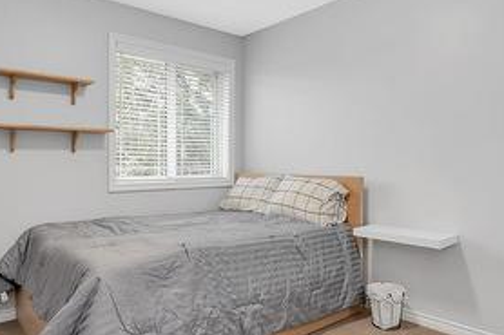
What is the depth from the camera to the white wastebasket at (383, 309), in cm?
267.2
